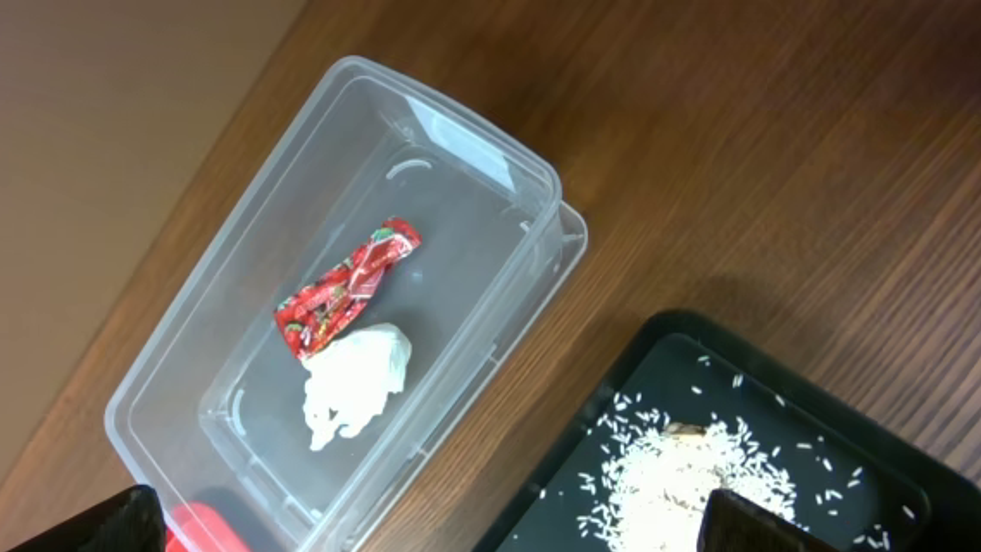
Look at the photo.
What is the separation between the fingertips and the red wrapper seen at (316, 313), in m?
0.357
Forward gap along the gripper's pointing direction between gripper tips and the black tray seen at (683, 354), in m?
0.242
For the next grasp on the black tray seen at (683, 354), shift left or shift right?
right
